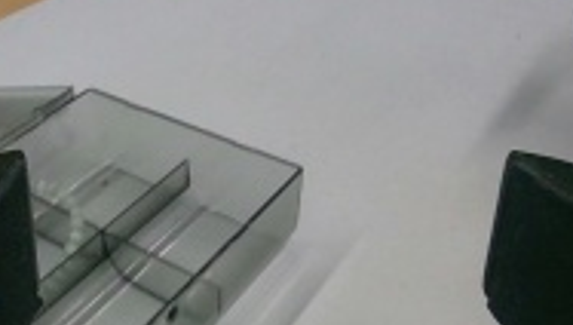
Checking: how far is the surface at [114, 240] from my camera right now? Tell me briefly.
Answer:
0.288 meters or so.
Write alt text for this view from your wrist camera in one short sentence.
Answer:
A clear plastic compartment box sits on a white surface between two dark gripper fingers.
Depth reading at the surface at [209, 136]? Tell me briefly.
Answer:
Roughly 0.299 meters.
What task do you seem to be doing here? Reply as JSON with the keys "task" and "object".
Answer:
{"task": "possibly reaching toward or handling the box", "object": "clear plastic box with dividers"}
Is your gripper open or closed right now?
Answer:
It's open.
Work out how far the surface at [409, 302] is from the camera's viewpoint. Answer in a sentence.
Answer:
It's roughly 0.284 meters from the lens.
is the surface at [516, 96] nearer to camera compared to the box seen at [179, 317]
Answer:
No.
